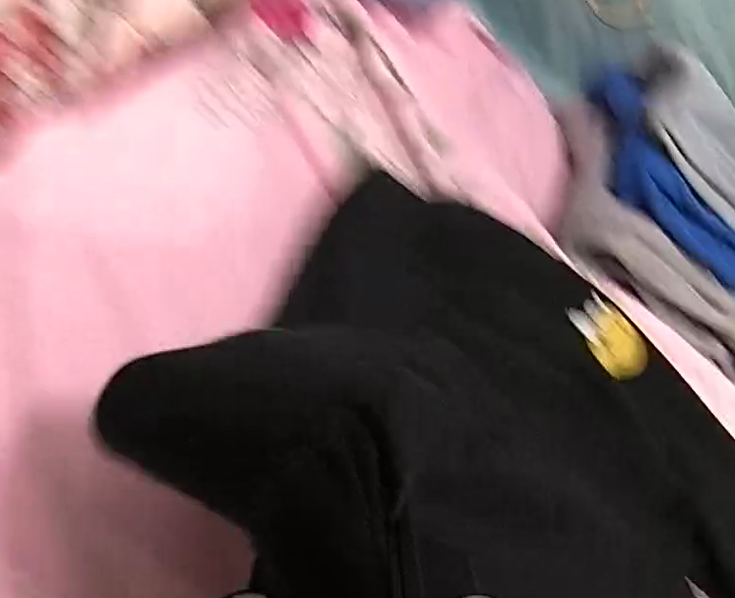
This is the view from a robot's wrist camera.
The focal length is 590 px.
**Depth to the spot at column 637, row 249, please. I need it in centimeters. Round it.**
39 centimeters

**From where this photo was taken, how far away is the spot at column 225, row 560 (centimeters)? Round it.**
19 centimeters

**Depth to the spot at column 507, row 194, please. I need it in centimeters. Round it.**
42 centimeters

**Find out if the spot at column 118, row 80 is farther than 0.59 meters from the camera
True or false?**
False

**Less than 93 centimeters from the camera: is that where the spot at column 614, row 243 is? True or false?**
True

